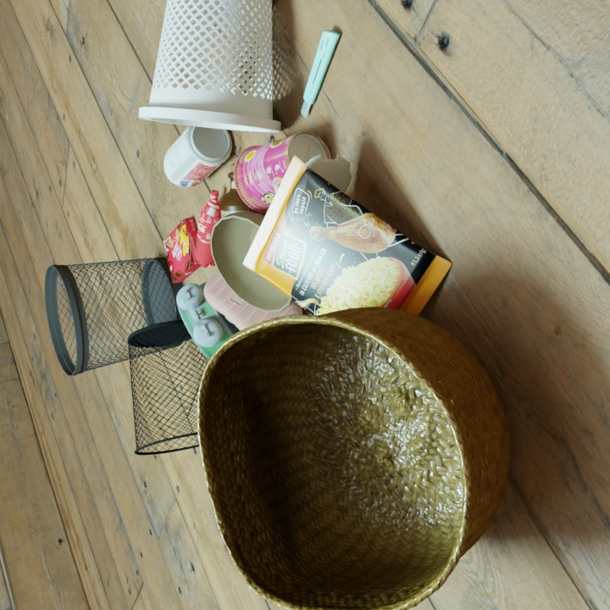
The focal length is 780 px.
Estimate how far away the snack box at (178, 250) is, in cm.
146.4
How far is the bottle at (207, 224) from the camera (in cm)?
131.4
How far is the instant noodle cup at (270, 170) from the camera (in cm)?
102.3
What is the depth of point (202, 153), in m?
1.233
